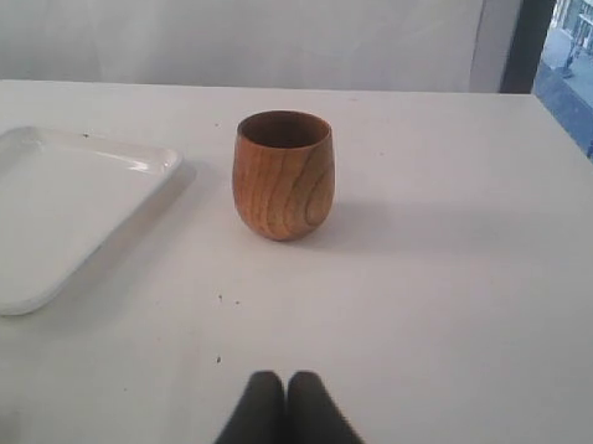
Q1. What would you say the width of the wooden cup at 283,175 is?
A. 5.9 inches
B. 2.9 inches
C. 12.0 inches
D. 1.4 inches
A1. B.

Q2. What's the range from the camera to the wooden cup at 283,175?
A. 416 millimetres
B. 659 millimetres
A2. A.

